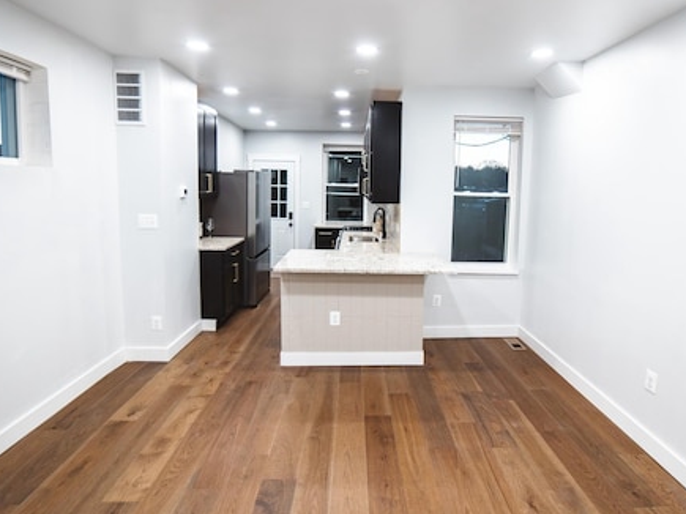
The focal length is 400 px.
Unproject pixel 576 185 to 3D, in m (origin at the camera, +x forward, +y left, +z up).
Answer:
(3.08, -1.86, 0.58)

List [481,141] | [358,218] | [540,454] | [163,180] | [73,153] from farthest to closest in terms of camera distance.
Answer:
[358,218] → [481,141] → [163,180] → [73,153] → [540,454]

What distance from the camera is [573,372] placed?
3.14m

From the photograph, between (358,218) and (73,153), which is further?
(358,218)

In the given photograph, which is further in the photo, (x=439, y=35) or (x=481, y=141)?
(x=481, y=141)

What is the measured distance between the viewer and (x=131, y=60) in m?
3.16

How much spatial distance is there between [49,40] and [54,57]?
10 centimetres

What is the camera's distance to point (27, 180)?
7.96ft

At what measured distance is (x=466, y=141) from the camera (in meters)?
4.03

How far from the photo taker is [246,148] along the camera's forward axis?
7.06m

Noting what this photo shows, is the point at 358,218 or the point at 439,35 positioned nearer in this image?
the point at 439,35

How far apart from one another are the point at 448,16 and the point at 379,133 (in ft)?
5.42

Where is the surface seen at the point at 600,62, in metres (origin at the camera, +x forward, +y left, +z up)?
(2.73, -1.86, 1.42)

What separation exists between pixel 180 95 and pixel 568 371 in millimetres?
4069

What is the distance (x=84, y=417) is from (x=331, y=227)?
14.7ft

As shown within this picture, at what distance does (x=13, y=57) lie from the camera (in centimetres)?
231

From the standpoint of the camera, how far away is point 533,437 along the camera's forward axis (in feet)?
8.14

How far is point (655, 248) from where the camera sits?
90.0 inches

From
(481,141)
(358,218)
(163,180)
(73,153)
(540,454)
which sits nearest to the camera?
(540,454)

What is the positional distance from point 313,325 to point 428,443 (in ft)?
4.57

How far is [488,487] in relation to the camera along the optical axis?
6.77ft

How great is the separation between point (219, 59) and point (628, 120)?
2969 mm

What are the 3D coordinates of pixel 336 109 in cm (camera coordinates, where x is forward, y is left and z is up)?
(498, 8, 190)
